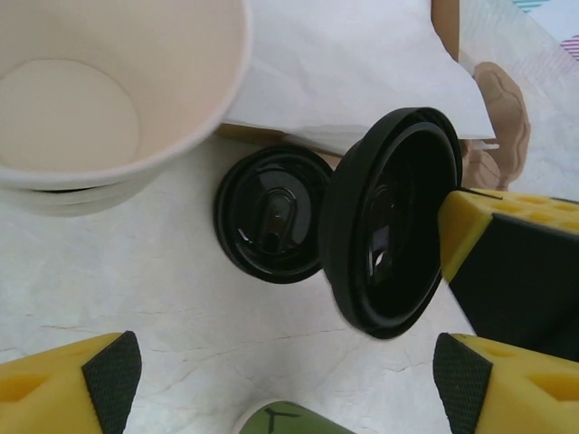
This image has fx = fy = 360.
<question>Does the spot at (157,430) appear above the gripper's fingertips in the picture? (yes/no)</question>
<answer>No</answer>
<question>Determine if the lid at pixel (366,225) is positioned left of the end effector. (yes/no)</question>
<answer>No</answer>
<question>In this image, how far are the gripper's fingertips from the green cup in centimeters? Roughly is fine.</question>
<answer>Roughly 16 cm</answer>
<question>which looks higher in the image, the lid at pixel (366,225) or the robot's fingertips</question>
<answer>The lid at pixel (366,225)</answer>
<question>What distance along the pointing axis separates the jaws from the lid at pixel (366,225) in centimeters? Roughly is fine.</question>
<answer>Roughly 3 cm</answer>
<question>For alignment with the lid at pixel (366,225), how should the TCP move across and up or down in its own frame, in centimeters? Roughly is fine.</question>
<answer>Right: 3 cm, up: 2 cm</answer>
